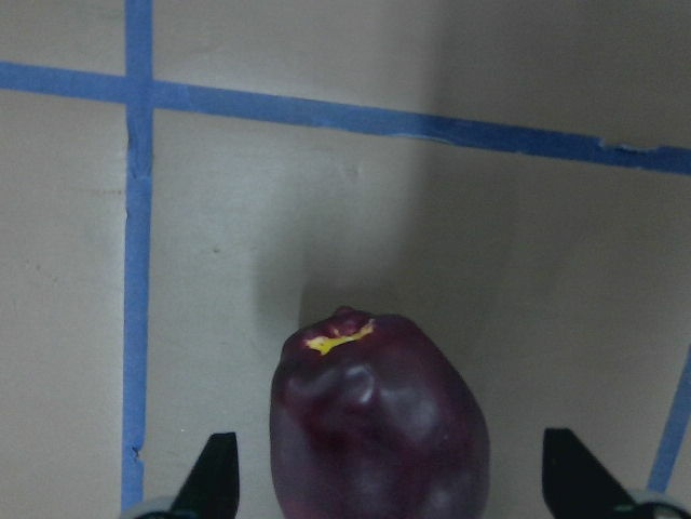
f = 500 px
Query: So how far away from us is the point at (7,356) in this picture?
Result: 21.3 centimeters from the camera.
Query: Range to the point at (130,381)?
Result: 21.7 centimeters, roughly.
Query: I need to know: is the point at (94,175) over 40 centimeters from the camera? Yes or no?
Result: no
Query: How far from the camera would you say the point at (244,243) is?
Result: It's 20.2 centimeters away.
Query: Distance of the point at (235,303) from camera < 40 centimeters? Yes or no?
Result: yes
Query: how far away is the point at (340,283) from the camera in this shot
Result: 20.7 centimeters.
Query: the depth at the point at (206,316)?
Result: Estimated at 21.0 centimeters.
